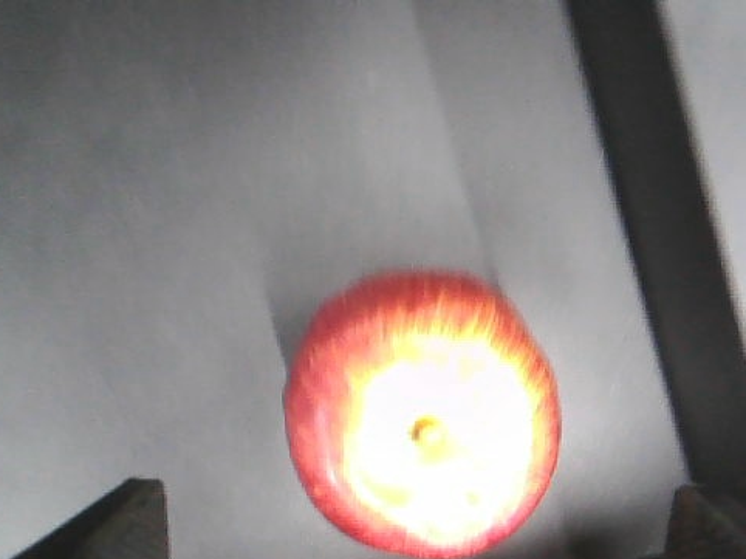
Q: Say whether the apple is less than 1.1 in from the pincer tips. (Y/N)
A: N
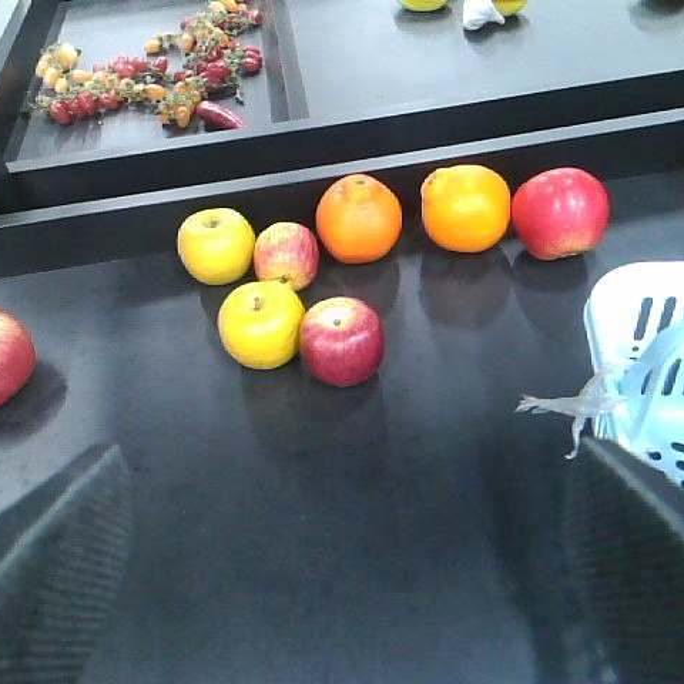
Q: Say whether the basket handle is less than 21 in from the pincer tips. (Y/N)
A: Y
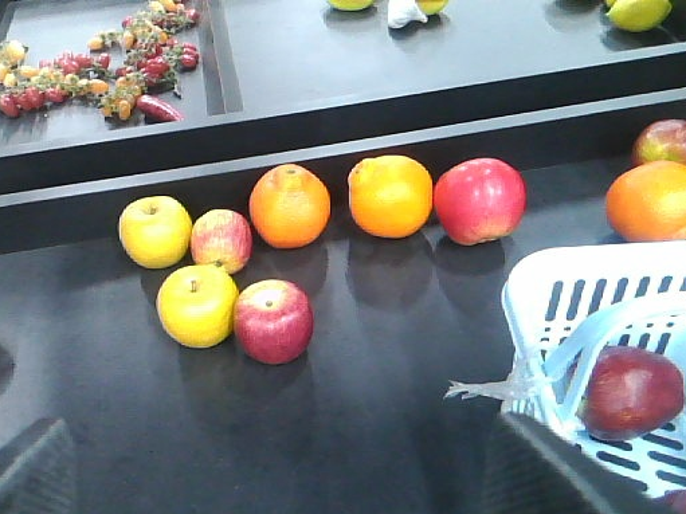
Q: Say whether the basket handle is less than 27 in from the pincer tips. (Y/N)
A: Y
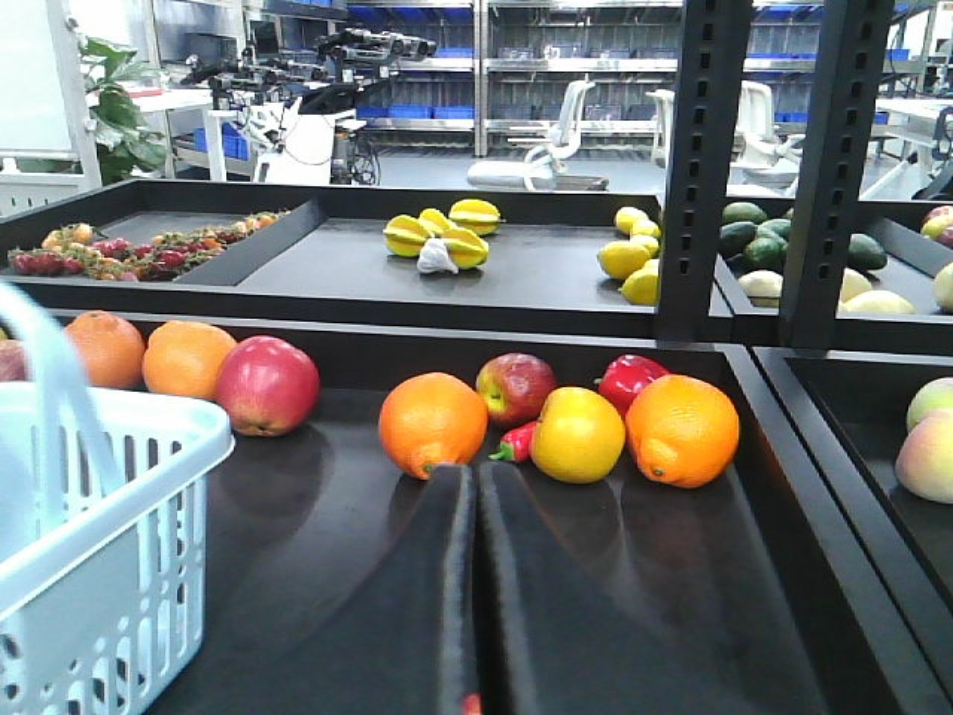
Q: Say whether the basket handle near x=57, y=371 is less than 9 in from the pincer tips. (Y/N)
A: N
